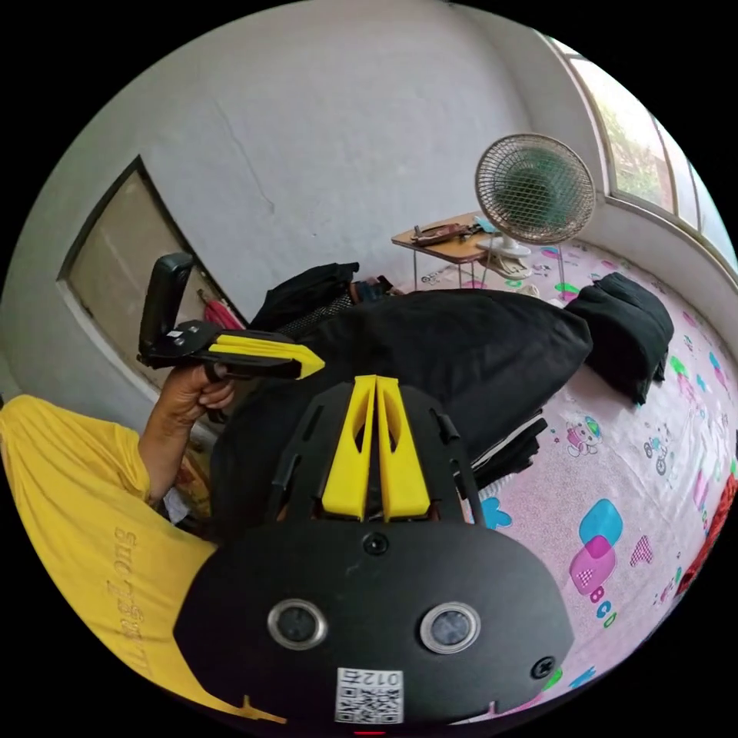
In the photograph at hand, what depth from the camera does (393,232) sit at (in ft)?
3.555

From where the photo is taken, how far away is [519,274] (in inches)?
19.14

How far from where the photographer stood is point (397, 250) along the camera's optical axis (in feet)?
3.832

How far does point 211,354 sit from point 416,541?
0.182 meters

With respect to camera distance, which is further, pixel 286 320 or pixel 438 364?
pixel 286 320

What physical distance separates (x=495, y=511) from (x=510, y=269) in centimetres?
67.5

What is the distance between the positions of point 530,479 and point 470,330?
1.707 feet

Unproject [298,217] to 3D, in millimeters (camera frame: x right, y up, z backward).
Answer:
(-356, 780, -854)

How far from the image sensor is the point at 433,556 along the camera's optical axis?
1.58 inches

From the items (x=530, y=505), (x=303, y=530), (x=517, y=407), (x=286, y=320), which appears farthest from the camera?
(x=286, y=320)

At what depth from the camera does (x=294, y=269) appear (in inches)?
40.33

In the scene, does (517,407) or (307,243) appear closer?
(517,407)

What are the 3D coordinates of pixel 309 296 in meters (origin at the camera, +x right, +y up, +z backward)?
(-0.196, 0.255, -0.639)

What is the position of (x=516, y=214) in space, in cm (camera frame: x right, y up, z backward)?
(34.9, 38.8, -35.3)

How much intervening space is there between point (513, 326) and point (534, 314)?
1.97 inches

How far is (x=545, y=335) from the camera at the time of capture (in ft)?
0.712

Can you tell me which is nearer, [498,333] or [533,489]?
[498,333]

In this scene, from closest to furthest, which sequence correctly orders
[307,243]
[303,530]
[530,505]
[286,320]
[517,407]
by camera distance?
[303,530], [517,407], [530,505], [286,320], [307,243]

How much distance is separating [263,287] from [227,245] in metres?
0.297

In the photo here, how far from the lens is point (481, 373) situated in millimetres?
206

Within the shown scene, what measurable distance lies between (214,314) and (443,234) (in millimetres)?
1166

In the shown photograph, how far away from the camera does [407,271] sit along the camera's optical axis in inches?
50.50

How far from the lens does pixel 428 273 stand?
136.3 cm
